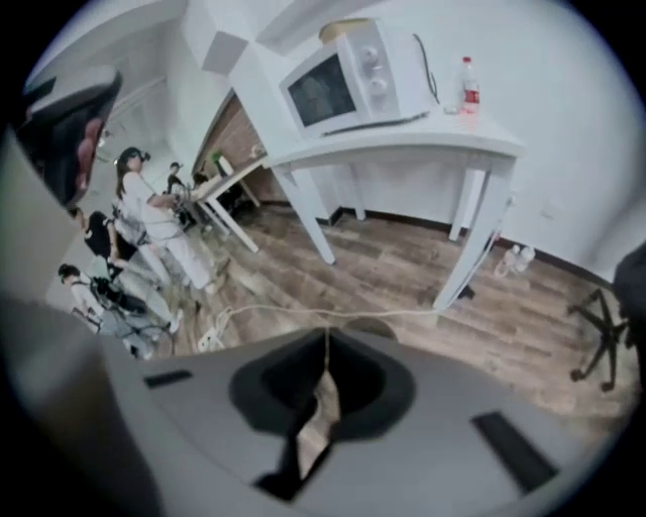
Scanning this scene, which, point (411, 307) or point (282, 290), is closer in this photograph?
point (411, 307)

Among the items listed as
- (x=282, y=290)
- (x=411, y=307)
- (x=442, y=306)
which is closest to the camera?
(x=442, y=306)

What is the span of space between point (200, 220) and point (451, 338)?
448.8cm

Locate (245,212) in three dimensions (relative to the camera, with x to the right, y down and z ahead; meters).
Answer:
(-1.529, -0.785, 2.573)

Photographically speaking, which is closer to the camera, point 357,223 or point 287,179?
point 287,179

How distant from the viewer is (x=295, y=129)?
0.816 metres

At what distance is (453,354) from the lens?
491mm

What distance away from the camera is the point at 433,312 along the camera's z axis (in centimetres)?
65.2

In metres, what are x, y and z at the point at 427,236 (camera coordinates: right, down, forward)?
(0.710, -0.124, 0.951)

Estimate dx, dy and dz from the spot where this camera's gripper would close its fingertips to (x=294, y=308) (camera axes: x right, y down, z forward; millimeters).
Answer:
(-213, 308, 850)

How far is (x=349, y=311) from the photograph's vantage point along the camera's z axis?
825mm

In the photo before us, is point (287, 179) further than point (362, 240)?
No

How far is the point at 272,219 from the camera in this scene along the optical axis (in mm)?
1938

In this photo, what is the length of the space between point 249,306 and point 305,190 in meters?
1.063

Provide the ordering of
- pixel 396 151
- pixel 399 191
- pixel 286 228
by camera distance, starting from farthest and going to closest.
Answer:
pixel 286 228 > pixel 399 191 > pixel 396 151

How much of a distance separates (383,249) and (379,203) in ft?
1.219

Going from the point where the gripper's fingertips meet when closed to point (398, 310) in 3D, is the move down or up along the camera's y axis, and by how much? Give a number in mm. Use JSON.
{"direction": "down", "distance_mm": 246}

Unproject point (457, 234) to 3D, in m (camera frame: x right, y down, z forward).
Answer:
(0.846, -0.127, 0.794)

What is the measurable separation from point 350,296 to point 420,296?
0.399 metres

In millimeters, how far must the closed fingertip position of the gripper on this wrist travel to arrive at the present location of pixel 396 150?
363

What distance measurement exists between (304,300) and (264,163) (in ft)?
2.682

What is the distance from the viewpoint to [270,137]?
936mm

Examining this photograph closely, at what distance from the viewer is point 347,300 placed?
87.4 centimetres

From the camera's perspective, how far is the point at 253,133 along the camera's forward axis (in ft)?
4.061

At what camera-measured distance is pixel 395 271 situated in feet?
2.912

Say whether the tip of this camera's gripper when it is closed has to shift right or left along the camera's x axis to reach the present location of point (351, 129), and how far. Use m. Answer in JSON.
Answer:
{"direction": "right", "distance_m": 0.080}

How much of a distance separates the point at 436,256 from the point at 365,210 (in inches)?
26.33
